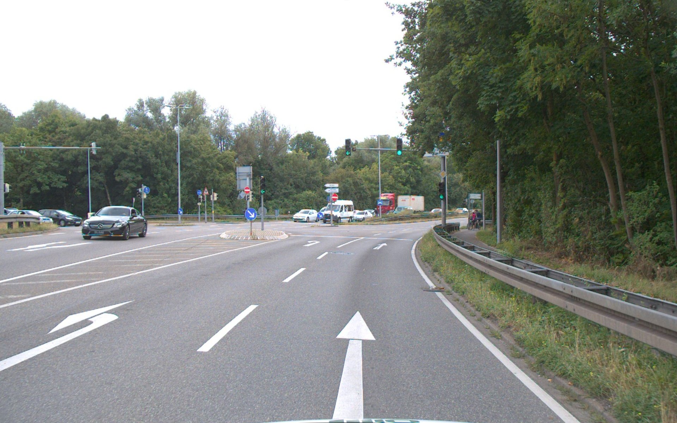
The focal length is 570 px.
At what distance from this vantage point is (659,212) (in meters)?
14.4

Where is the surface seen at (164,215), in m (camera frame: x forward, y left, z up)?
(74.34, 23.45, -0.88)

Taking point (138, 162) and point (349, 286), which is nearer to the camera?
point (349, 286)

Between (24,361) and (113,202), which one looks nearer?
(24,361)

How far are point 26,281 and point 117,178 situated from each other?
64913 mm

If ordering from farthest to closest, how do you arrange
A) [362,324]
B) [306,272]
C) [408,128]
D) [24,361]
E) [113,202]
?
[113,202] → [408,128] → [306,272] → [362,324] → [24,361]

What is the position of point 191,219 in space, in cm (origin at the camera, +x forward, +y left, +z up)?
(7370, 1967, -138)

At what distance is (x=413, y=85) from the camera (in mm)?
17286

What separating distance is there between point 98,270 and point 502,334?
1000 centimetres

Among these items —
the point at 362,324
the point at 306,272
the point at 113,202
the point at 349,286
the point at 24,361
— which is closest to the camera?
the point at 24,361

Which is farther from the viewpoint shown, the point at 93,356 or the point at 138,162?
the point at 138,162

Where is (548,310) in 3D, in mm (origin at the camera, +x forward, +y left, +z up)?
(7638, -2743, -1309)

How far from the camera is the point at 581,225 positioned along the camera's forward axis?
1590cm

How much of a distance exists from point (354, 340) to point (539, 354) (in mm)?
2077

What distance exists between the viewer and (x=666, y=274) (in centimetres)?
1132

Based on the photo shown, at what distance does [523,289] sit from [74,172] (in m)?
72.3

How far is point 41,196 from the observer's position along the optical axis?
220 ft

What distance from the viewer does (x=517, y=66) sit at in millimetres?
13466

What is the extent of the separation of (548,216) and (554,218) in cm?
109

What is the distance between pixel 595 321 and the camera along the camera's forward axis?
6.23m

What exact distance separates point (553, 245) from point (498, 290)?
10.4 meters

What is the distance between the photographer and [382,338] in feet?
22.5

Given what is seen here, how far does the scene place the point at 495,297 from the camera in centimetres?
849
